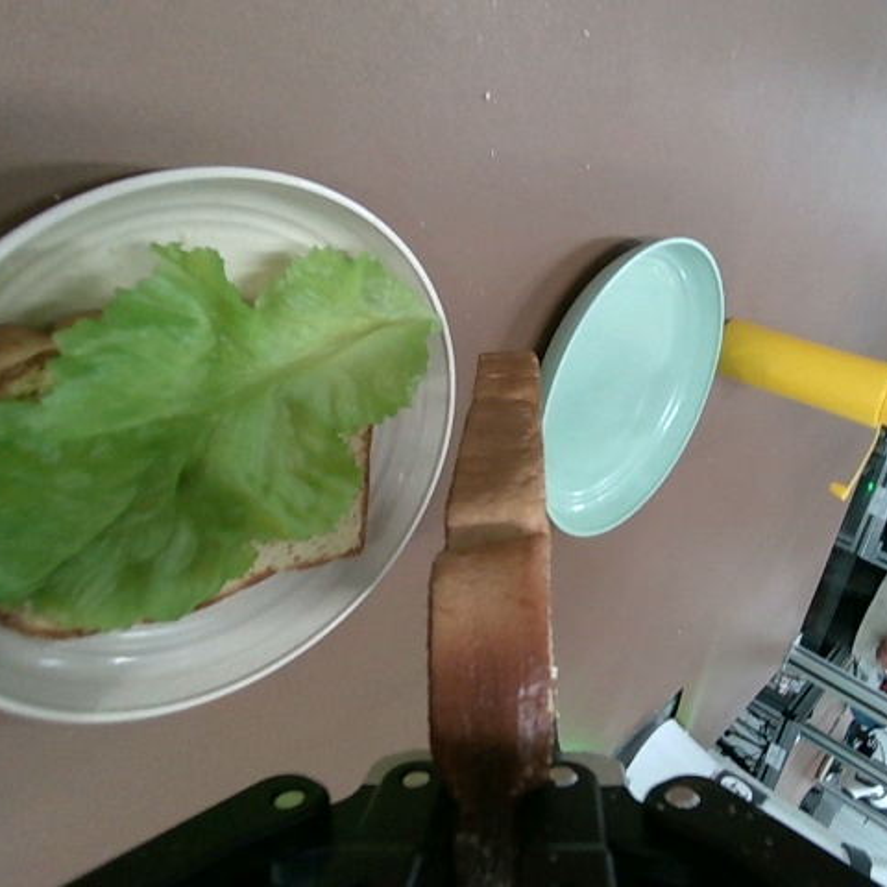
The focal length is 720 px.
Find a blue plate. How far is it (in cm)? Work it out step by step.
Position in the image: (629, 364)
Opposite edges: (554, 522), (694, 242)
Span in the image = sqrt((694 - 554)^2 + (522 - 242)^2) = 313 px
Real span: about 20.1 cm
Distance from the camera = focal length * real span / span in the image = 720 * 20.1 / 313 = 46.2 cm
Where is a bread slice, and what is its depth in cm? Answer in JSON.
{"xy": [0, 364], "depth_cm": 19.2}
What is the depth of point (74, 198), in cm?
19.1
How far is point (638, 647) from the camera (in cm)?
74.5
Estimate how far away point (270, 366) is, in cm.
24.2
